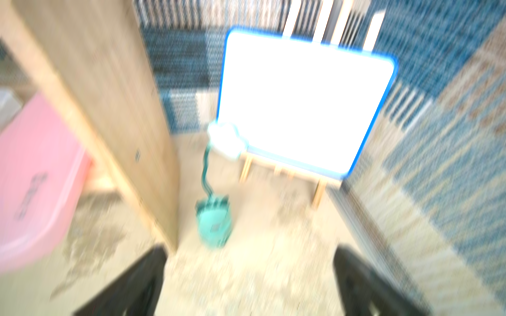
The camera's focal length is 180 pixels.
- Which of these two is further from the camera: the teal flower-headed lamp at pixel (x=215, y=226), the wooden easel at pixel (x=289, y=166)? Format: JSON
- {"value": "wooden easel"}
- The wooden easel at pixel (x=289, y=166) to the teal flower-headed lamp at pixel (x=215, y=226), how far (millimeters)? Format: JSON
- {"value_mm": 191}
